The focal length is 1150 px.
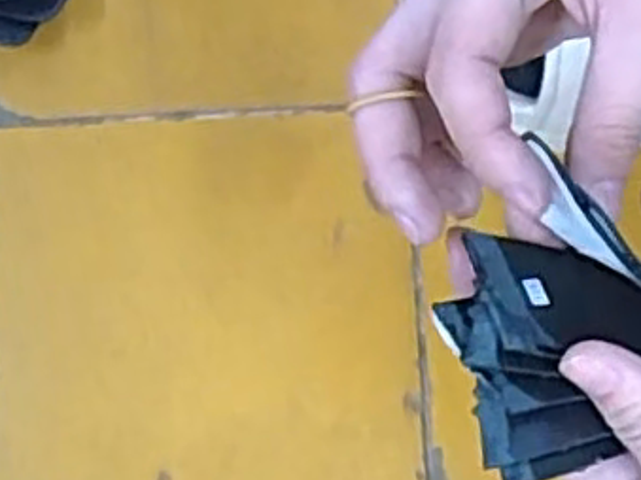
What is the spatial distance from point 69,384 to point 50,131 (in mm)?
116

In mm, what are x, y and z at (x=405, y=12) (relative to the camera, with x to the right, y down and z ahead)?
(23, -61, 301)

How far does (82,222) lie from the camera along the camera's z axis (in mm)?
523

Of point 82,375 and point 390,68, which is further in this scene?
point 82,375

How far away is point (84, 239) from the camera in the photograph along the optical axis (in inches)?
20.54

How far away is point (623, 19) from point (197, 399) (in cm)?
29.4

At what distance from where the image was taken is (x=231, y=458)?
511 millimetres

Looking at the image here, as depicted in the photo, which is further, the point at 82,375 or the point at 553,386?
the point at 82,375

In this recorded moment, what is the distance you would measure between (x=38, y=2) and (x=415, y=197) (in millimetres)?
295

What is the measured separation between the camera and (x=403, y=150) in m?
0.296

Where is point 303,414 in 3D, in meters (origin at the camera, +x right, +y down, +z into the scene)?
(-0.007, 0.077, 0.513)

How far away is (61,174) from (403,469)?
7.98 inches

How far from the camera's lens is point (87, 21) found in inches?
21.08

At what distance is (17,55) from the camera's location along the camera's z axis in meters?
0.534

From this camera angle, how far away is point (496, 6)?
0.275m

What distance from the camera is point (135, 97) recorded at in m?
0.535

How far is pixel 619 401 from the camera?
27.9 centimetres

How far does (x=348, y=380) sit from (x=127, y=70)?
0.176 m

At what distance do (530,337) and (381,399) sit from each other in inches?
9.16

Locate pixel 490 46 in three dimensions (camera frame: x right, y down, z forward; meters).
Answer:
(0.041, -0.047, 0.274)
